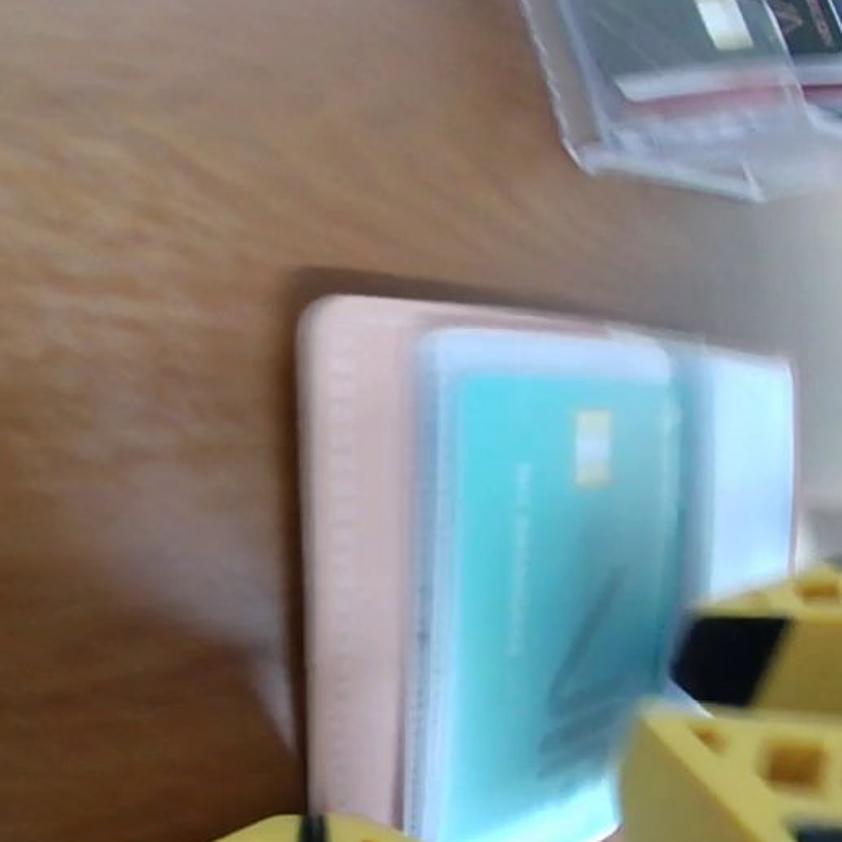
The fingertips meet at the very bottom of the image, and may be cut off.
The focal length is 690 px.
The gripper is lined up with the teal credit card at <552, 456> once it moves 3 centimetres right and 4 centimetres up.
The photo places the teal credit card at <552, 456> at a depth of 10 centimetres.
